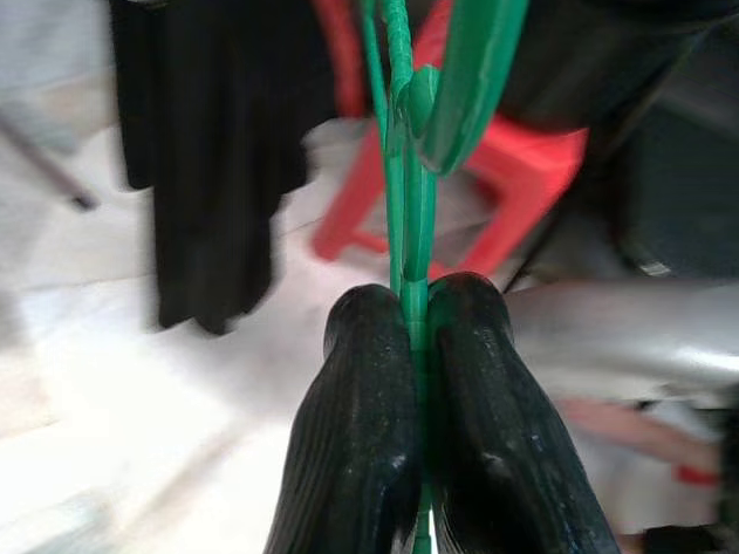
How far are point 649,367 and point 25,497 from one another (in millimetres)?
818

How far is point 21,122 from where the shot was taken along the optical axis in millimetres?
905

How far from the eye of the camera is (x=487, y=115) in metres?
0.060

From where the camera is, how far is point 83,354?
2.592 ft

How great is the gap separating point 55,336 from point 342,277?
504 millimetres

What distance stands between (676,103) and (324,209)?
682 mm

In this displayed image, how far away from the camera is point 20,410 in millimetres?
732

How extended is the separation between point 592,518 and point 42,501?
2.826ft

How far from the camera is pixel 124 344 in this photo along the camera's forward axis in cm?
81.1

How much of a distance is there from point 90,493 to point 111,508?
0.039 m

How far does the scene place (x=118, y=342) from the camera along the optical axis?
31.92 inches

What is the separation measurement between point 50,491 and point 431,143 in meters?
0.858

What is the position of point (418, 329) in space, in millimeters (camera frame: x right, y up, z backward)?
(9, -9, -84)

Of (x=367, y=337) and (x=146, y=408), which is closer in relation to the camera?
(x=367, y=337)

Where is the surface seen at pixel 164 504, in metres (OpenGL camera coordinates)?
(-0.313, -0.348, -0.732)

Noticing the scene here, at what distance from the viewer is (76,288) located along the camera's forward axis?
829 millimetres

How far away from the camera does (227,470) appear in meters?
0.776

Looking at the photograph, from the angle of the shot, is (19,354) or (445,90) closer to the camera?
(445,90)

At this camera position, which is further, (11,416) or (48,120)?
(48,120)

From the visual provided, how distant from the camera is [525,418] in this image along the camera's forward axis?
60 mm

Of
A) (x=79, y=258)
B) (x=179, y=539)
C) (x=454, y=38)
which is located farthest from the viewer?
(x=79, y=258)

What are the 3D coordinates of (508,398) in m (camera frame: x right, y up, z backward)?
(0.018, -0.016, -0.062)

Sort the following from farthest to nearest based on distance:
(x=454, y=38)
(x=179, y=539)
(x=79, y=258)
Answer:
1. (x=79, y=258)
2. (x=179, y=539)
3. (x=454, y=38)
